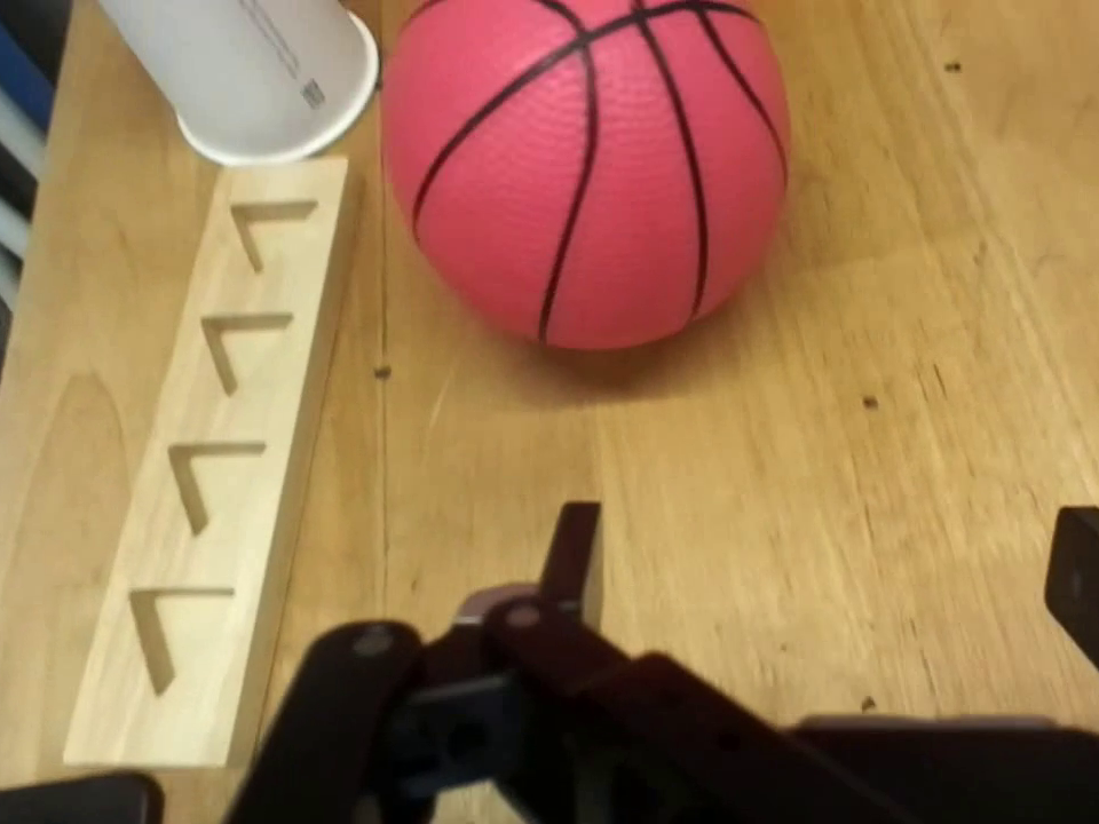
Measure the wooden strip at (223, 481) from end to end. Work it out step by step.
Real span ≈ 21.5 cm
Edge pixels: (154, 766), (301, 163)
Span in the image = √((301 − 154)² + (766 − 163)²) = 621 px
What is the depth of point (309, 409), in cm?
29.1
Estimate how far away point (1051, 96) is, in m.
0.312
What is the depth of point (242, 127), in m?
0.331
